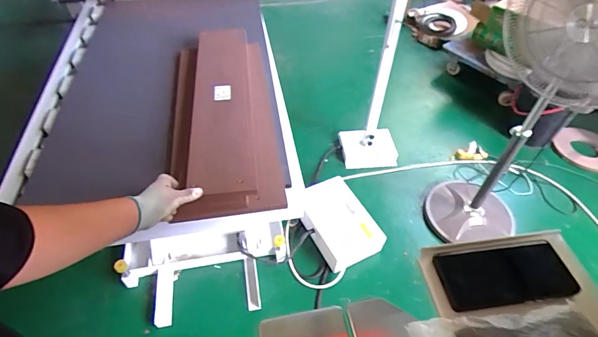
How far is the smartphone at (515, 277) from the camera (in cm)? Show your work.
Opposite edges: (441, 284), (569, 271)
True size across the line of sight ≈ 16.7 cm
Size in the image = √((569 - 441)² + (284 - 271)²) = 129 px
Focal length ≈ 360 px
Distance from the camera = focal length × true size / size in the image = 360 × 16.7 / 129 = 46.6 cm
